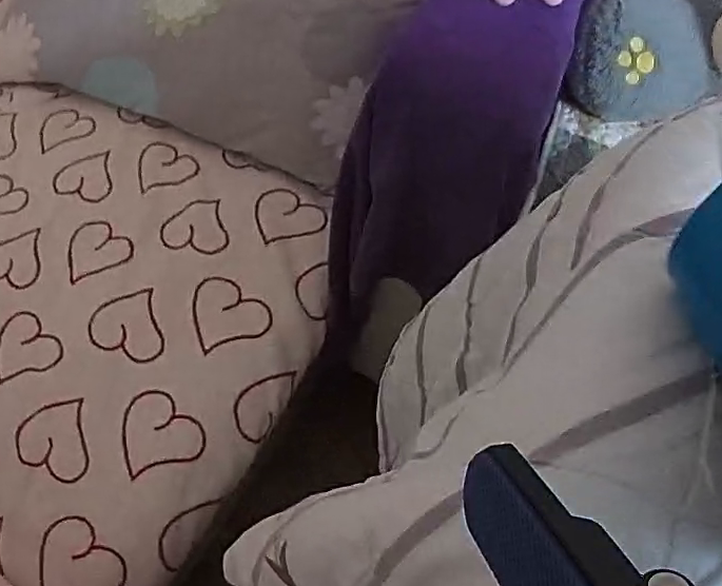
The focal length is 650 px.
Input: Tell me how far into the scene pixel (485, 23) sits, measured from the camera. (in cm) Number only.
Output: 54.1
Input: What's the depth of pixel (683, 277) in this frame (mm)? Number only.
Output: 181
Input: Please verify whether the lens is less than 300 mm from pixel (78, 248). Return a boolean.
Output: false
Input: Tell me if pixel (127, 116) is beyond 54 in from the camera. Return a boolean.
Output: false
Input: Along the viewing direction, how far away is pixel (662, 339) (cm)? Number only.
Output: 19.2
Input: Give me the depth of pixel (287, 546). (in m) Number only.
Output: 0.266
